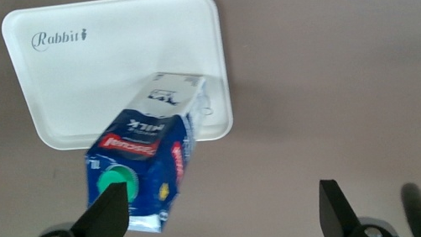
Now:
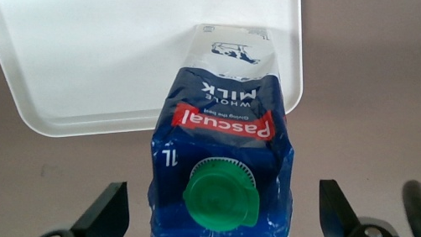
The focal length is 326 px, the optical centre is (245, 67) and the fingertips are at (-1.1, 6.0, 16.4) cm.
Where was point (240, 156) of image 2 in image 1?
[130, 165]
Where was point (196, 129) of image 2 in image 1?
[112, 148]
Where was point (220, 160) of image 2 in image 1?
[120, 167]
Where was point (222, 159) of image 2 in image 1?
[121, 166]
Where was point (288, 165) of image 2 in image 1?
[157, 171]
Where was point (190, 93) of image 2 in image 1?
[120, 127]
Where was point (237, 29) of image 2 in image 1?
[178, 77]
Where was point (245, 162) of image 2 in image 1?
[133, 168]
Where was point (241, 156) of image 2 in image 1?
[131, 165]
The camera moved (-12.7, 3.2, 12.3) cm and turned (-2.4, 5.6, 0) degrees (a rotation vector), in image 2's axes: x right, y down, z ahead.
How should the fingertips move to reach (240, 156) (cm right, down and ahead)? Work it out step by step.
Same point in image 1: (130, 165)
Lens distortion: small
With the camera's turn undone = (130, 165) rotated by (2.4, -5.6, 0) degrees = (94, 154)
Shift in x = 94 - 240 = -146 px
Pixels from centre = 94 - 245 = -151 px
Depth = (focal length · move right - pixels from centre · move ahead) / shift = (326 · (-12.7) - (-151) · 12.3) / (-146) = (-4140.2 - (-1857.3)) / (-146) = -2282.9 / (-146) = 15.6 cm
Right of the camera = (x - centre x) · depth / focal length = (240 - 245) · 15.6 / 326 = -0.2 cm
Down from the camera = (y - centre y) · depth / focal length = (156 - 67) · 15.6 / 326 = 4.3 cm
From the fingertips = (right, down, depth) - fingertips = (-0.2, 4.3, 15.6) - (-1.1, 6.0, 16.4) = (0.9, -1.7, -0.8) cm
Would the fingertips close on that exact spot? maybe
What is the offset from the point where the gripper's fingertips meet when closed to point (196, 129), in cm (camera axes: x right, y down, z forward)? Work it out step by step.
Same point in image 1: (112, 148)
Lens distortion: small
With the camera's turn undone = (112, 148) rotated by (2.4, -5.6, 0) degrees = (75, 137)
Shift in x = 75 - 196 = -121 px
Pixels from centre = 75 - 245 = -170 px
Depth = (focal length · move right - pixels from centre · move ahead) / shift = (326 · (-12.7) - (-170) · 12.3) / (-121) = (-4140.2 - (-2091)) / (-121) = -2049.2 / (-121) = 16.9 cm
Right of the camera = (x - centre x) · depth / focal length = (196 - 245) · 16.9 / 326 = -2.5 cm
Down from the camera = (y - centre y) · depth / focal length = (129 - 67) · 16.9 / 326 = 3.2 cm
From the fingertips = (right, down, depth) - fingertips = (-2.5, 3.2, 16.9) - (-1.1, 6.0, 16.4) = (-1.4, -2.8, 0.5) cm
Would the fingertips close on that exact spot? no
